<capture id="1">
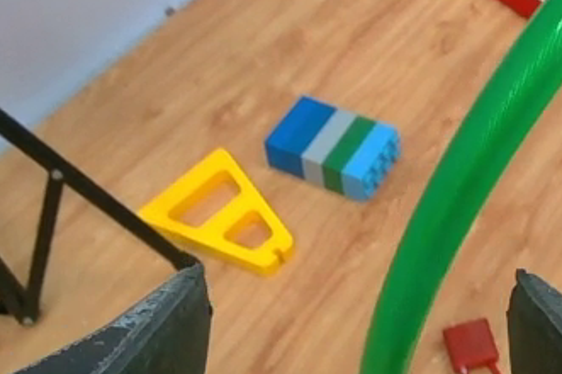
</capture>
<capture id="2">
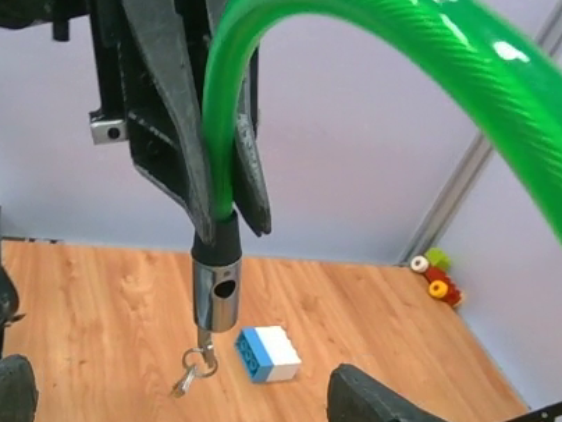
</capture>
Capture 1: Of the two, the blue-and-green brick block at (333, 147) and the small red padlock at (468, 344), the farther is the blue-and-green brick block.
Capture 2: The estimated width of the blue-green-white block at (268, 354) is 0.067 m.
